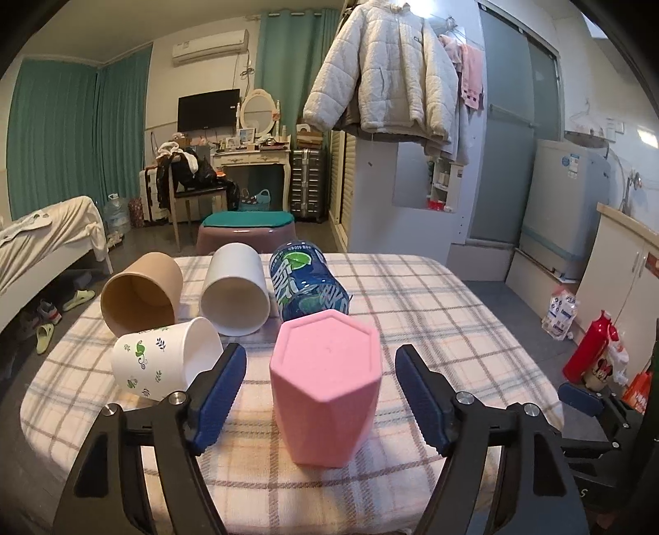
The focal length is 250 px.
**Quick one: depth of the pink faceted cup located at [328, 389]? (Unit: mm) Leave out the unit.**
92

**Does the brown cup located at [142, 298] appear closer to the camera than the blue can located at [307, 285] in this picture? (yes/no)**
no

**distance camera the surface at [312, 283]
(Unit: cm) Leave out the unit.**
23.1

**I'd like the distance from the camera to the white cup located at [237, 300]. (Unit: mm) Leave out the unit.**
241

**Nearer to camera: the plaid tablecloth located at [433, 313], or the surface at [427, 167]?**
plaid tablecloth located at [433, 313]

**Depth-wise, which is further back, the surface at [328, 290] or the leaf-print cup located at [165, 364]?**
surface at [328, 290]

